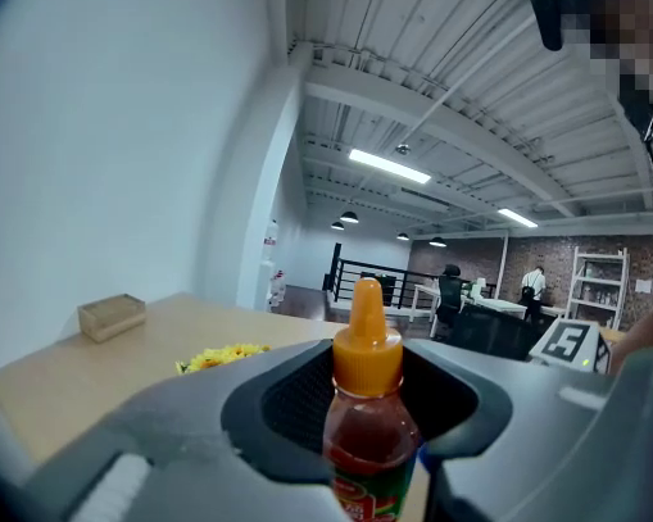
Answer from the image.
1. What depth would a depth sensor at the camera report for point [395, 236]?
I'd say 4.51 metres.
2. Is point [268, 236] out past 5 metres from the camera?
no
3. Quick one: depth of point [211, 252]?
Roughly 1.27 metres from the viewpoint.
